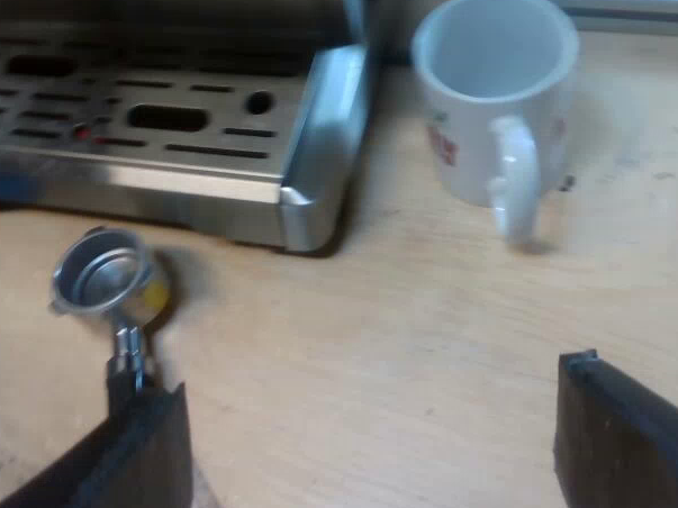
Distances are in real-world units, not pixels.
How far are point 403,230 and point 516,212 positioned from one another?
0.087 meters

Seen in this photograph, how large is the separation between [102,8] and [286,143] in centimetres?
17.7

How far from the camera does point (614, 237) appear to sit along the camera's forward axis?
39.8 cm

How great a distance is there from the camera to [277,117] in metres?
0.412

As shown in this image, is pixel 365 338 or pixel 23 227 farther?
pixel 23 227

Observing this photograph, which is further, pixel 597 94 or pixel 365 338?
pixel 597 94

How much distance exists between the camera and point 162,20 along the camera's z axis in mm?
468

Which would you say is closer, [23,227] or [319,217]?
[319,217]

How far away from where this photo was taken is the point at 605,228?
40.2 centimetres

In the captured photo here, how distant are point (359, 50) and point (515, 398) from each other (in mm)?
234

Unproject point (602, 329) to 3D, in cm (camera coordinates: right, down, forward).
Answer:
(14.2, 4.1, 37.0)

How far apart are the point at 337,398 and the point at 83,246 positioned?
7.00 inches

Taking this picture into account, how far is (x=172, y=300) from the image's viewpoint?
427 mm

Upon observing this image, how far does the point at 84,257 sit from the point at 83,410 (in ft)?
0.296

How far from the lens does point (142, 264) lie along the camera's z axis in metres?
0.397

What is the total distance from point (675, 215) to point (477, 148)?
12.7 cm

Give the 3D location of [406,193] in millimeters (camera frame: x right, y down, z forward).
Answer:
(43, -39, 439)

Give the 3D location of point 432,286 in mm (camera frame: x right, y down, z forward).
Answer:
(55, 19, 401)

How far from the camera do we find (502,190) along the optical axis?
0.385m

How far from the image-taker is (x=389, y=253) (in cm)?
41.8

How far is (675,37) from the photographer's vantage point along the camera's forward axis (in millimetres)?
470
